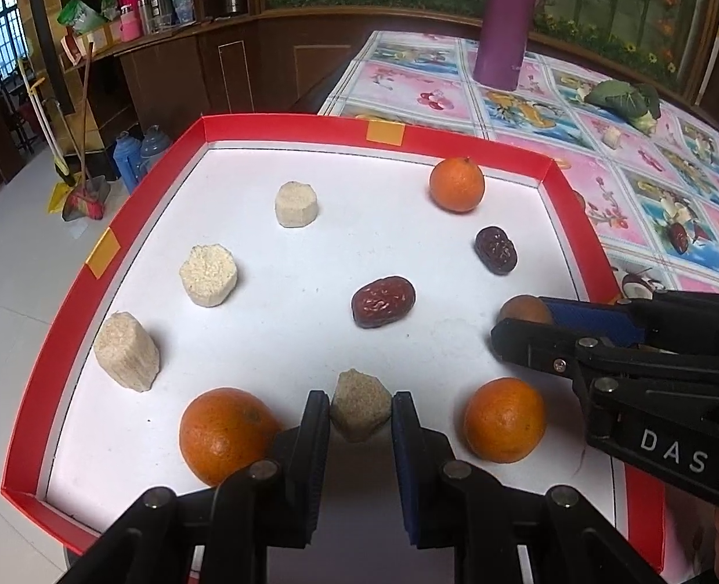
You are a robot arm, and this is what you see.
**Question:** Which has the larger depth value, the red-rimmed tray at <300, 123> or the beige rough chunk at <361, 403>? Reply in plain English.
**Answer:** My answer is the red-rimmed tray.

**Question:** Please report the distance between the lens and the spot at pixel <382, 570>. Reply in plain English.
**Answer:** The camera is 9.6 centimeters from the spot at pixel <382, 570>.

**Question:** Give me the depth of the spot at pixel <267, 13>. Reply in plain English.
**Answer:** 101.1 centimeters from the camera.

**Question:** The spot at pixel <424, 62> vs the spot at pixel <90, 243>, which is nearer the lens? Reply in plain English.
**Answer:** Should be the spot at pixel <424, 62>.

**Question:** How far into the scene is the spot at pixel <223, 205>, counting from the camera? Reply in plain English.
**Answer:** It's roughly 20.0 centimeters from the lens.

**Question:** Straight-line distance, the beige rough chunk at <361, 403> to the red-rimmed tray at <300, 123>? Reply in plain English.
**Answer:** Roughly 19.4 centimeters in a straight line.

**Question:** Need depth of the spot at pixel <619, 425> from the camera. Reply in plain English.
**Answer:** About 6.7 centimeters.

